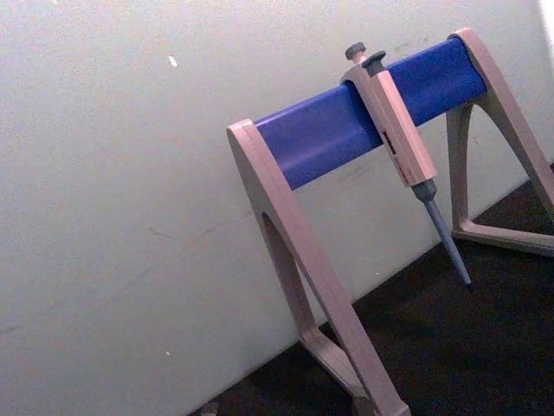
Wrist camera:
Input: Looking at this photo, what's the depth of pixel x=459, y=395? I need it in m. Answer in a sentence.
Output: Pixel x=459, y=395 sits about 0.216 meters away.
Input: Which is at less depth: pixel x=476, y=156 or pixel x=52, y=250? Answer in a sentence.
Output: That would be pixel x=52, y=250.
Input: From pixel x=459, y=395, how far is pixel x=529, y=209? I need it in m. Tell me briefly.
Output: Just about 0.259 meters.
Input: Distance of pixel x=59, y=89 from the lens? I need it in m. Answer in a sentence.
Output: It's about 0.312 meters away.
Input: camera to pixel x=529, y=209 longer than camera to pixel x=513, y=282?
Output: Yes
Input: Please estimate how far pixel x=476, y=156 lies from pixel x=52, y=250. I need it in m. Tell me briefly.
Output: Straight line: 0.539 meters.
